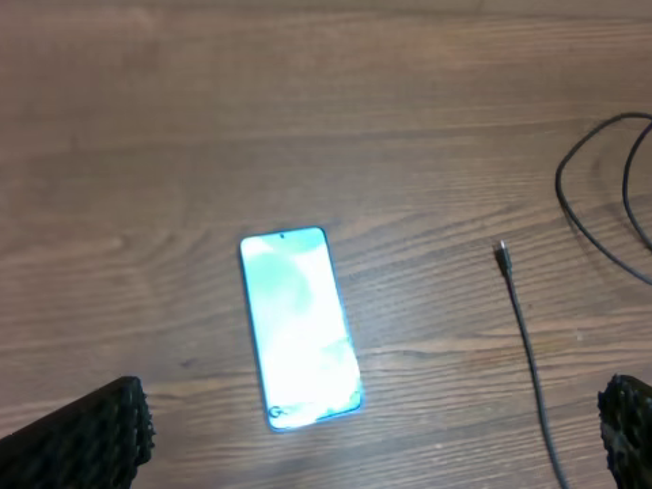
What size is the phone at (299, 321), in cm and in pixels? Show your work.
Real span ≈ 15.5 cm
Endpoints: (284, 232), (317, 420)
Span in the image = √((317 - 284)² + (420 - 232)²) = 191 px
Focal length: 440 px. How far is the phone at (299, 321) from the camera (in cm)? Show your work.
Depth = focal length · real span / span in the image = 440 · 15.5 / 191 = 35.7 cm
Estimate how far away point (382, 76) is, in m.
0.475
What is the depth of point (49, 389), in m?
0.317
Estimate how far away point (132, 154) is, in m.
0.391
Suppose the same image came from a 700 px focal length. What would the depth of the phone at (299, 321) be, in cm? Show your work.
Depth = focal length · real span / span in the image = 700 · 15.5 / 191 = 56.8 cm
